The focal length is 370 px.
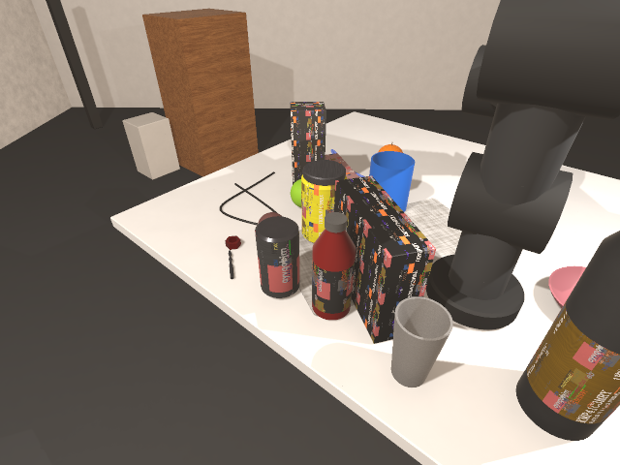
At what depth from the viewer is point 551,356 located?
39.8cm

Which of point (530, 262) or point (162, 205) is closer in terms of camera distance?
point (530, 262)

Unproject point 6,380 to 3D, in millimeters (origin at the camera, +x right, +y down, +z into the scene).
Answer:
(-992, 483, 1199)

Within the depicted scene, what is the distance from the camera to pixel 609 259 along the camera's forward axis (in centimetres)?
32.2

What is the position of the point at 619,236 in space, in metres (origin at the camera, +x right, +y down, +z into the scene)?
(0.275, 0.004, 0.326)

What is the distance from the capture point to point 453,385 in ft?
1.571

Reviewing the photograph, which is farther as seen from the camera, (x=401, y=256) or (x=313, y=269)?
(x=313, y=269)

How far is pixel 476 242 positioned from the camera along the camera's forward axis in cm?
50.6

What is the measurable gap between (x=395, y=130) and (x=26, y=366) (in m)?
1.470

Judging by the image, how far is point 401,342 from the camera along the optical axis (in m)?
0.430

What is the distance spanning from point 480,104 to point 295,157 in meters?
0.373

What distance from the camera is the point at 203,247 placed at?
0.709m

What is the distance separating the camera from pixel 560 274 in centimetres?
61.4

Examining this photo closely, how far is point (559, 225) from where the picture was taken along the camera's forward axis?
2.534ft

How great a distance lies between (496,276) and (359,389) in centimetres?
24.9

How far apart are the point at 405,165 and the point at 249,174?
0.396m

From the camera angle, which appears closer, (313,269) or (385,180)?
(313,269)
